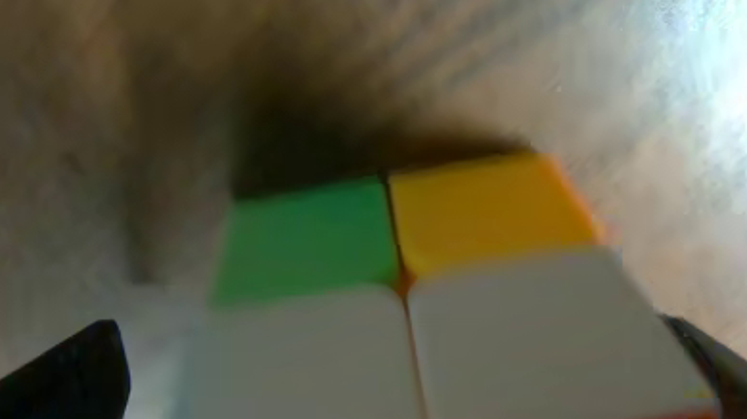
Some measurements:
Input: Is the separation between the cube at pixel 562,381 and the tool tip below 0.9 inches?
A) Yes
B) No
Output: B)
